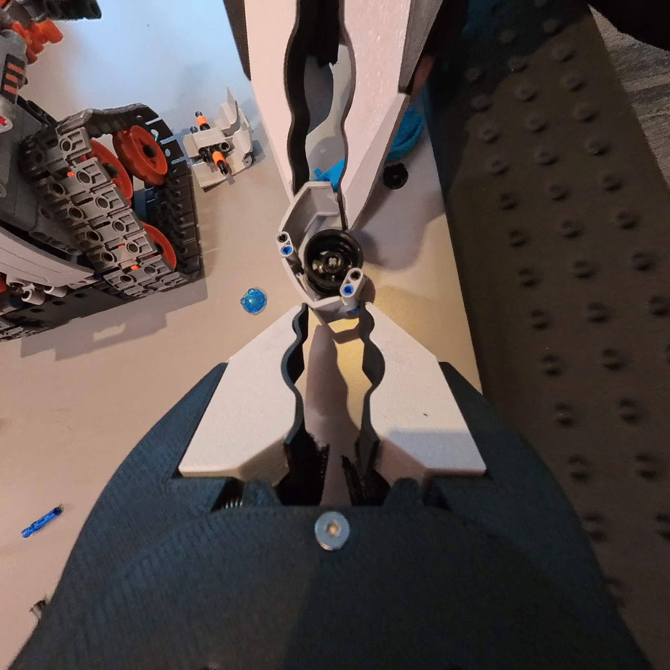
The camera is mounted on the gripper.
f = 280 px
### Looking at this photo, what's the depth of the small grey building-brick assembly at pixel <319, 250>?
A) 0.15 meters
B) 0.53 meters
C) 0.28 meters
A

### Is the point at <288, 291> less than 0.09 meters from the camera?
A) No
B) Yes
A

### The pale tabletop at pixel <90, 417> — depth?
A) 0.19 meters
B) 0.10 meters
A

